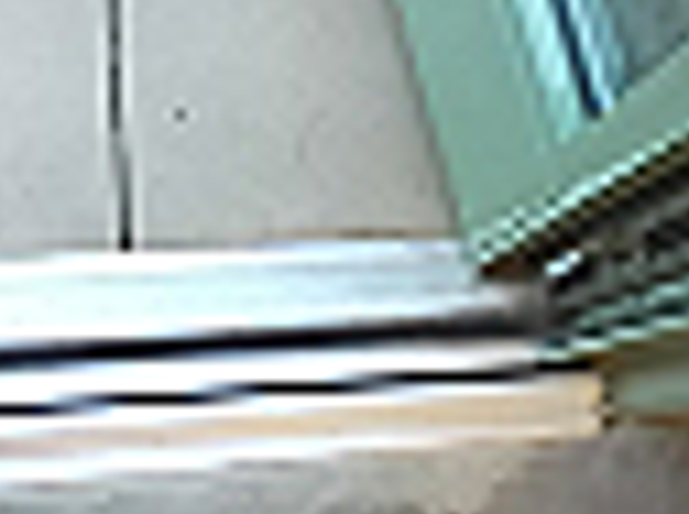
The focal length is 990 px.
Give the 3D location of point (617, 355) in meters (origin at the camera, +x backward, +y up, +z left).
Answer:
(-0.921, -0.094, -0.261)

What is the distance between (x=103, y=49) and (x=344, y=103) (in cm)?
22.8

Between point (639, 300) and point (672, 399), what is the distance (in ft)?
0.293

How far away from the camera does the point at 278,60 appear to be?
98.7 centimetres

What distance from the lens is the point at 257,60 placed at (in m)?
0.985

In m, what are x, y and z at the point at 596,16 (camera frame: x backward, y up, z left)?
(-0.845, 0.207, -0.217)

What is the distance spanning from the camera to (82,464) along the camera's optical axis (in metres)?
0.897

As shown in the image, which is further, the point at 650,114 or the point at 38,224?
the point at 38,224

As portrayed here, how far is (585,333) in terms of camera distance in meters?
0.917

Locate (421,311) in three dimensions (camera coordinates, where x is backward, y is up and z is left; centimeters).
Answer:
(-94.6, -5.3, -7.5)

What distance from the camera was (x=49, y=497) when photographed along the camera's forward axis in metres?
0.889

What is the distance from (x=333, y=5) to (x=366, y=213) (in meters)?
0.214

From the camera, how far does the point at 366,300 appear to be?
3.053 feet

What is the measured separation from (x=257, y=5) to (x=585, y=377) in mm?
488

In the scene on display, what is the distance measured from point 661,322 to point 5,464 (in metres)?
0.578

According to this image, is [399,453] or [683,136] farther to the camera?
[399,453]

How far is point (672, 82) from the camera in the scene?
1.972 ft

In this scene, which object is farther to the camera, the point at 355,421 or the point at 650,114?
the point at 355,421

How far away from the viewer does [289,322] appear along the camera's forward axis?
0.923 metres

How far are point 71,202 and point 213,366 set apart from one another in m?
0.194

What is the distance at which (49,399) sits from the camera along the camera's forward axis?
2.985ft
